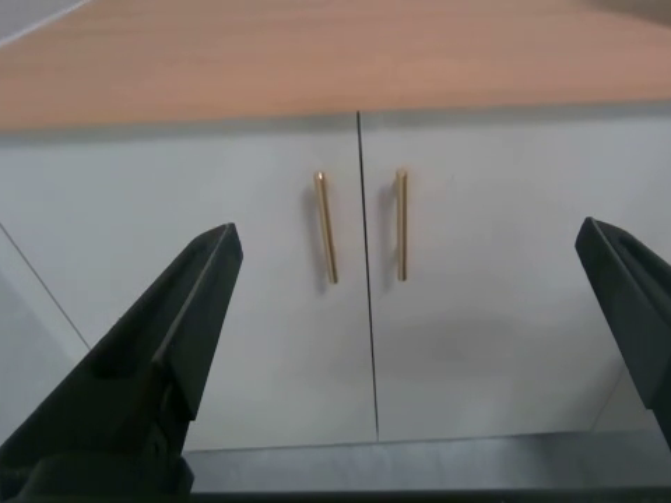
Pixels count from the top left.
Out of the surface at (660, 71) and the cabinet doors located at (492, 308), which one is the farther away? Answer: The cabinet doors located at (492, 308)
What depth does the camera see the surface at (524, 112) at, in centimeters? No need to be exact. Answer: Approximately 39 centimeters
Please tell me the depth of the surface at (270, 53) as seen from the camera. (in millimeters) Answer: Approximately 473 millimeters
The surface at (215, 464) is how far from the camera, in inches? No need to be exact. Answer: Approximately 37 inches
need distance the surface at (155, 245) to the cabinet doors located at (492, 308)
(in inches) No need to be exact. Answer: Approximately 16 inches
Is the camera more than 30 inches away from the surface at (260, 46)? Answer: No
